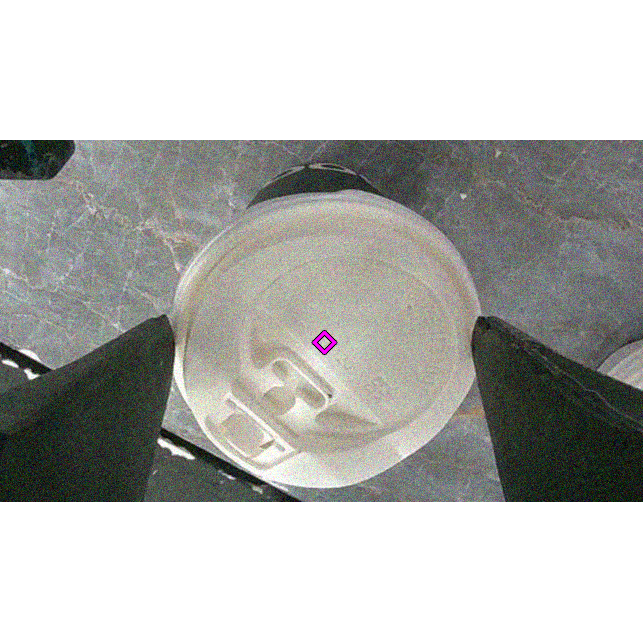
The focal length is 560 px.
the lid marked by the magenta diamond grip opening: 8.5 cm
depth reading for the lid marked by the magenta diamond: 14.9 cm
